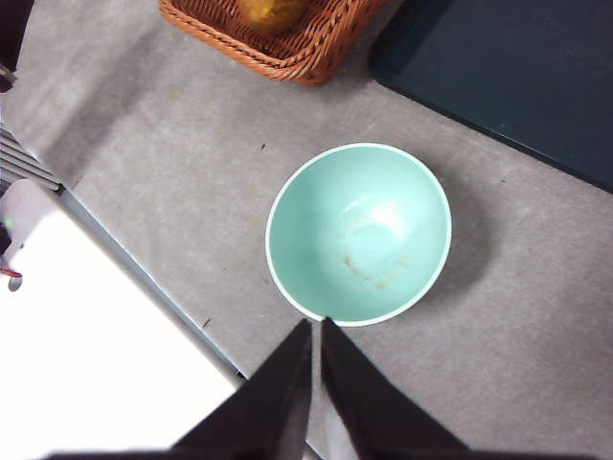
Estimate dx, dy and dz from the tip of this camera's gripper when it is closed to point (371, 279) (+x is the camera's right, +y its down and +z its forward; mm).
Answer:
(39, 6, 182)

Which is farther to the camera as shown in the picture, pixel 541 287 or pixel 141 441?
pixel 141 441

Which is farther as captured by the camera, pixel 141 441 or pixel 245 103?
pixel 245 103

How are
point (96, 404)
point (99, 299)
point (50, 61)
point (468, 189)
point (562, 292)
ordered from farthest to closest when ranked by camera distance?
point (50, 61)
point (99, 299)
point (96, 404)
point (468, 189)
point (562, 292)

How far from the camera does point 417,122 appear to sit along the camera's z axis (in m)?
0.339

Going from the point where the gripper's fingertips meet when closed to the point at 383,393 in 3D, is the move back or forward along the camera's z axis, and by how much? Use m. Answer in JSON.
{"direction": "back", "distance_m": 0.042}

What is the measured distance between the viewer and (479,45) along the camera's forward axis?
334mm

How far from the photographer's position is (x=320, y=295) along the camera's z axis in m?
0.294

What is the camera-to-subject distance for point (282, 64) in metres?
0.319

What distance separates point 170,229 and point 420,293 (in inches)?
9.57

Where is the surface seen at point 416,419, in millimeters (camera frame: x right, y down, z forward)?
(17, 32, 73)

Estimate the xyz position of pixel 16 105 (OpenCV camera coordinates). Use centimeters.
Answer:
(-36.0, -14.9, 52.4)

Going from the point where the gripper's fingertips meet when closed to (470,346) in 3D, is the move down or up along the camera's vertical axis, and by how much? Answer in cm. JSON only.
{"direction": "down", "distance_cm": 4.6}

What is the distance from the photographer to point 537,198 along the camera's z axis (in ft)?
0.958

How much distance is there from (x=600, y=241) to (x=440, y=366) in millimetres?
127

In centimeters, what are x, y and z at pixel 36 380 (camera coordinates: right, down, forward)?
(-25.0, 13.8, 39.1)

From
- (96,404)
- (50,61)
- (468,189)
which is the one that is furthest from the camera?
(50,61)

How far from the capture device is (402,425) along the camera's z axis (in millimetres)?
71

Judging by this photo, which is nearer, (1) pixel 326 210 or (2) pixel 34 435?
(1) pixel 326 210

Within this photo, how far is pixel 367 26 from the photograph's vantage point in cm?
38.0

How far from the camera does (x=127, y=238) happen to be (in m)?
0.404

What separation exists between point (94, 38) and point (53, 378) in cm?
37.8

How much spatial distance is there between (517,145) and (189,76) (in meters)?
0.316

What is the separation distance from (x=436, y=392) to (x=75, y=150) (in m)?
0.426

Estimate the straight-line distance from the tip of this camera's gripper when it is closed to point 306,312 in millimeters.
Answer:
152

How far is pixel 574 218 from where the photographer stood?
0.922 ft

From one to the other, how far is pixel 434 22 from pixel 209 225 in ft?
0.829
